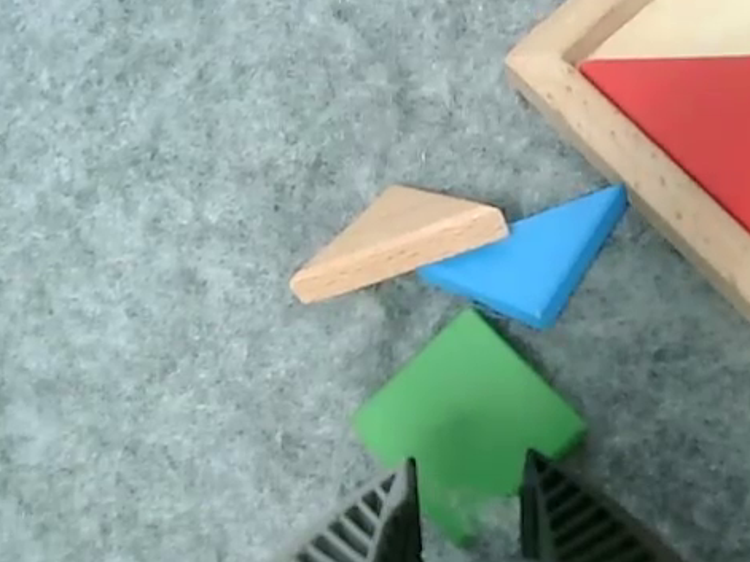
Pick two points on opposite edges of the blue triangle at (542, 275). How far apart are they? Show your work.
True size: about 2.0 cm
Edges: (516, 221), (560, 313)
Size in pixels = sqrt((560 - 516)^2 + (313 - 221)^2) = 102 px
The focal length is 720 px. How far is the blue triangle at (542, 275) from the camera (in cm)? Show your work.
Distance from the camera = focal length * true size / size in pixels = 720 * 2.0 / 102 = 14.1 cm
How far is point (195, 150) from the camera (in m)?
0.166
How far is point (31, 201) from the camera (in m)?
0.175
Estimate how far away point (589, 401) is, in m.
0.137
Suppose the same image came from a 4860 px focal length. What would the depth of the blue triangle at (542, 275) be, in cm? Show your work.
Distance from the camera = focal length * true size / size in pixels = 4860 * 2.0 / 102 = 95.3 cm
